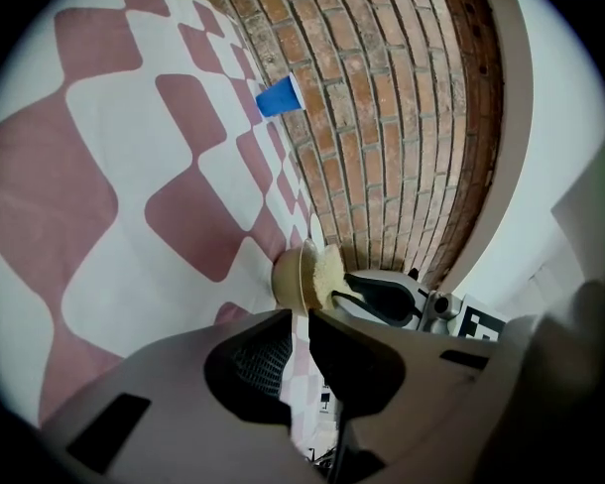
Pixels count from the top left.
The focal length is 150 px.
(1) Is the distance from the camera to the surface at x=198, y=220 smaller than the distance from the camera to the surface at x=337, y=165? Reply YES or NO.
Solution: YES
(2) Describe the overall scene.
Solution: A wide-angle, sideways-looking view shows a surface covered in a wavy red and white checkered pattern beside a brick wall. A blue cup and a tan container holding something pale sit near the wall. Black gripper fingers reach in from the bottom, and another black-tipped device is by the container.
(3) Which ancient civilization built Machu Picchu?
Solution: The Inca
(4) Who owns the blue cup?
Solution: I can't tell who owns it from a photo.
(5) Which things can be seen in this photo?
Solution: There is a checkered cloth, a brick wall, a blue cup, a tan container with pale contents, and gripper parts with black fingers.
(6) Is the surface at x=276, y=188 or is the brick wall seen at x=383, y=134 the farther one from the camera?
Solution: the brick wall seen at x=383, y=134
